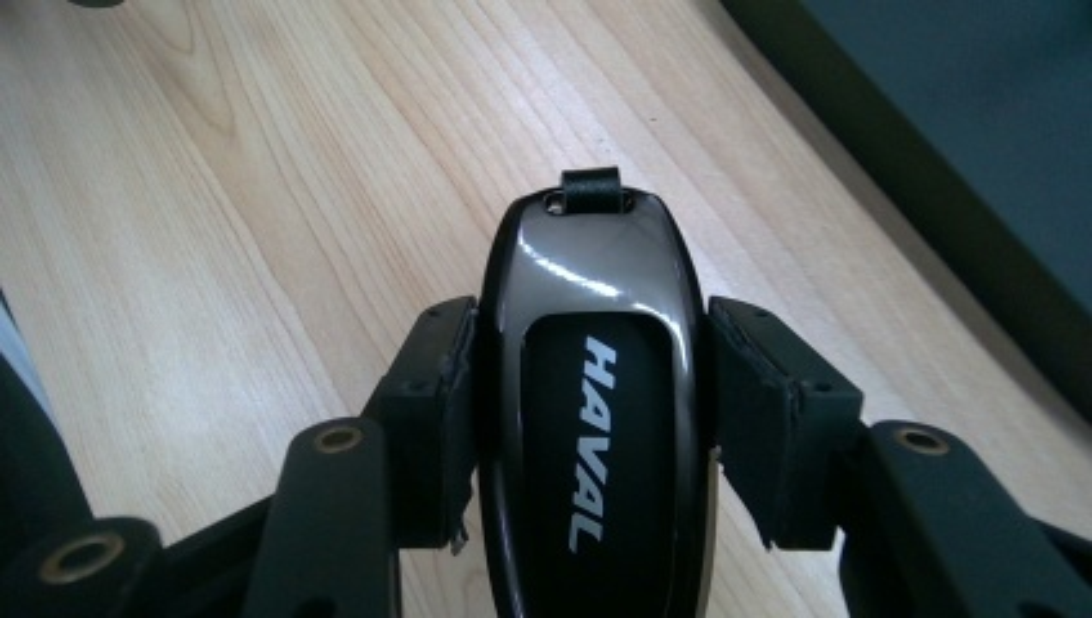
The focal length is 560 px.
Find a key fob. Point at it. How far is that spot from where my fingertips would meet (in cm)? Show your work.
Where the fingertips would meet: at (589, 341), depth ≈ 11.2 cm
Key fob: at (593, 428), depth ≈ 8.2 cm
Ahead = object depth − fingertip depth = 8.2 − 11.2 = -3.0 cm
Right of the fingertips ≈ -0.2 cm
Down from the fingertips ≈ 1.1 cm
Straight-line distance = √(ahead² + right² + down²) = √((-3.0)² + (-0.2)² + 1.1²) = 3.2 cm
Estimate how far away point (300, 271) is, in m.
0.189
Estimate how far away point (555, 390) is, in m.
0.082
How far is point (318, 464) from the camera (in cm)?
6.1
